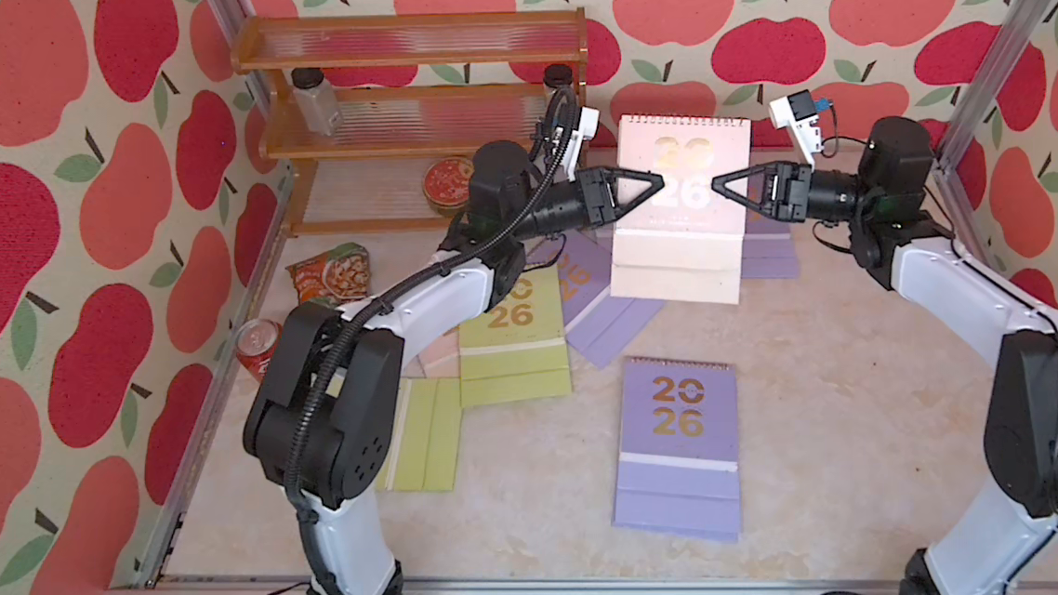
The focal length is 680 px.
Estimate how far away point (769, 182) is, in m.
0.769
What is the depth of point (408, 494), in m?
0.854
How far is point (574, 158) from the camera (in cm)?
77.1
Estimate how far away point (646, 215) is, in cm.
79.0
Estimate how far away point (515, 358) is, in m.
0.969
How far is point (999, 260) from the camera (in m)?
1.125
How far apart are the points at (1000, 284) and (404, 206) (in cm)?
88.1
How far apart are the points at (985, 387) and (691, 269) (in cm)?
49.2
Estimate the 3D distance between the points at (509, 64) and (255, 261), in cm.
53.8
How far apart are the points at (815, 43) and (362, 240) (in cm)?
80.4
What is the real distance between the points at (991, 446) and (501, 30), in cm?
86.1
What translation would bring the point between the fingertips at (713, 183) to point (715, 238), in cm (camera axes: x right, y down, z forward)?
0.2, 6.4, -0.3
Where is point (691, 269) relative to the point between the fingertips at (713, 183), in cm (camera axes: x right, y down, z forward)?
-2.7, 10.0, -0.3
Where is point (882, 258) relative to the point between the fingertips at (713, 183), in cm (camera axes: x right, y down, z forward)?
15.4, 8.1, -10.0
